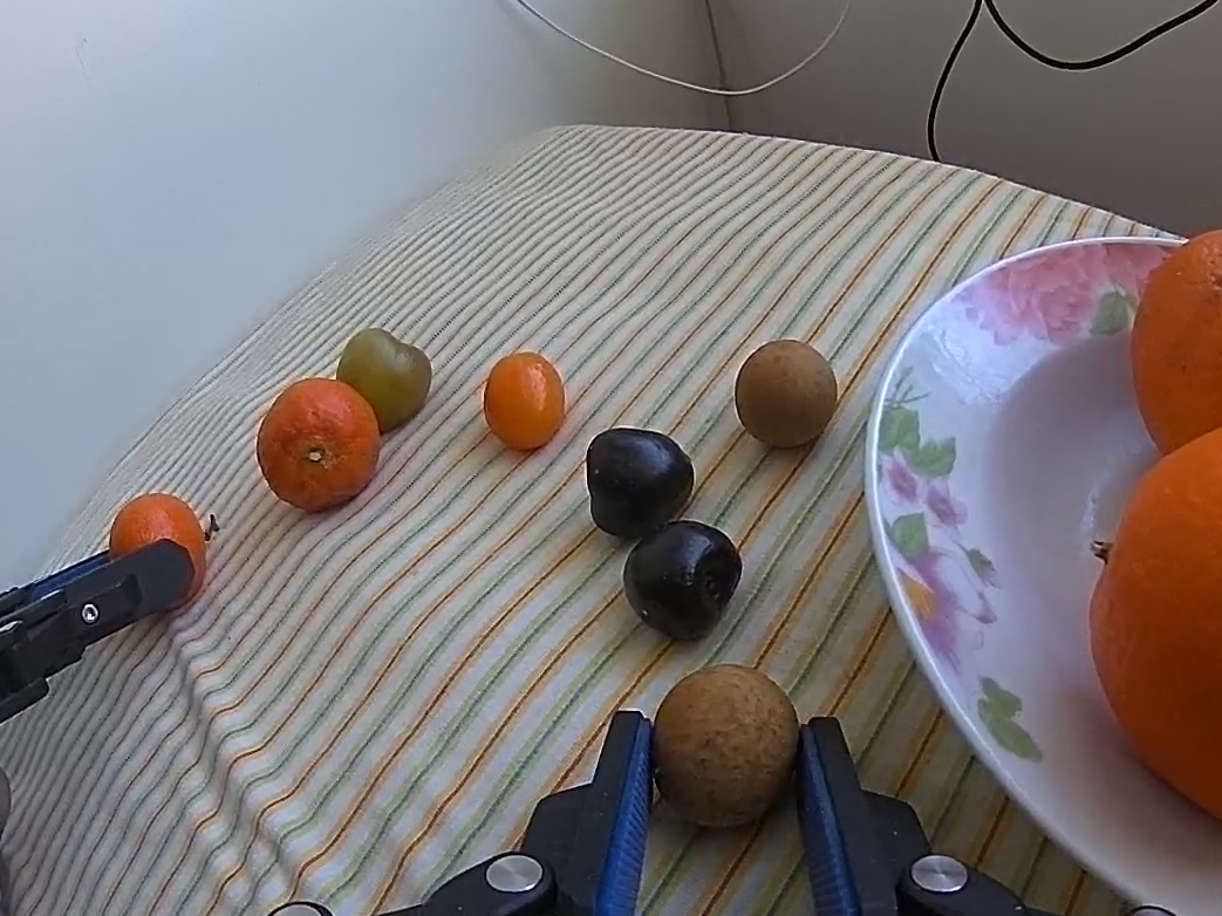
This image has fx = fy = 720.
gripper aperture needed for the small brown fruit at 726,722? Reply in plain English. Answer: That'd be about 0.02 metres.
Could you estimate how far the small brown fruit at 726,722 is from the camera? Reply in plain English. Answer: 0.11 metres or so.
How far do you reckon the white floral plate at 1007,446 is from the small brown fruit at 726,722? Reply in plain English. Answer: Approximately 0.08 metres.
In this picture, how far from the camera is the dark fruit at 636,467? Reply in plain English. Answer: Its depth is about 0.16 metres.
